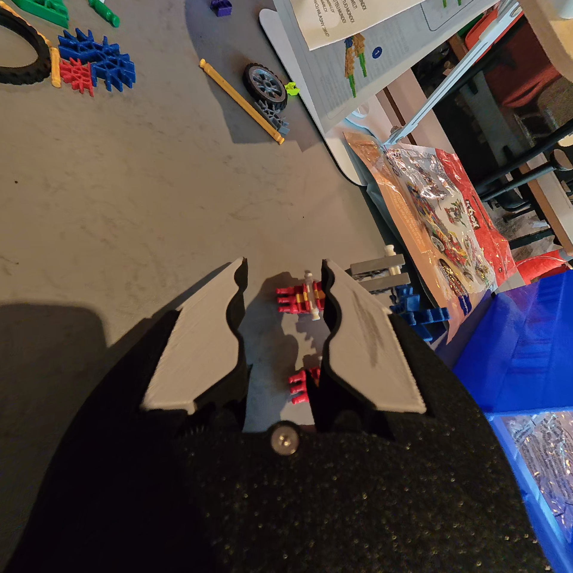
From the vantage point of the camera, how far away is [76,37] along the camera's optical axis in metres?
0.151

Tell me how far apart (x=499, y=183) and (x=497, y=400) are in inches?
54.77

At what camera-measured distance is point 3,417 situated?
3.65 inches

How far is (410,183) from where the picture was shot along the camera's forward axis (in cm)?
31.8

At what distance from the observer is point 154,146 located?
0.516 feet

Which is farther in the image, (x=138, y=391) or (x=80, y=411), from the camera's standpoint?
(x=80, y=411)

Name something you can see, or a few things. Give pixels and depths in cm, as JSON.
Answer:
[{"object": "foil bag", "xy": [434, 217], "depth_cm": 32.5}, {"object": "wheel", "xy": [268, 86], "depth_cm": 22.7}, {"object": "blue bin", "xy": [527, 356], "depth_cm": 20.5}, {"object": "yellow rod", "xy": [241, 101], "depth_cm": 20.4}, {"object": "grey table", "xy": [139, 192], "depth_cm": 14.4}]

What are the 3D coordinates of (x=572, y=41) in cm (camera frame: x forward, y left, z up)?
(14.9, -17.8, 15.2)

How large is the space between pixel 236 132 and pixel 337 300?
17.6 cm

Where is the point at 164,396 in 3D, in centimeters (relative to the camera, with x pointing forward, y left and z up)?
(6.4, 3.2, -2.9)

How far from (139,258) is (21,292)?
4.8 centimetres

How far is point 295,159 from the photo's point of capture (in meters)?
0.226

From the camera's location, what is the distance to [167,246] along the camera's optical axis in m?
0.144

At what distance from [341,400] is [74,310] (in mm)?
125

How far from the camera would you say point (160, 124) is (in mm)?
164

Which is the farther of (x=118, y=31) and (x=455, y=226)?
(x=455, y=226)

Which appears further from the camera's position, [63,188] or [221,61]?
[221,61]

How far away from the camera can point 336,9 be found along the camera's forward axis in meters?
0.128
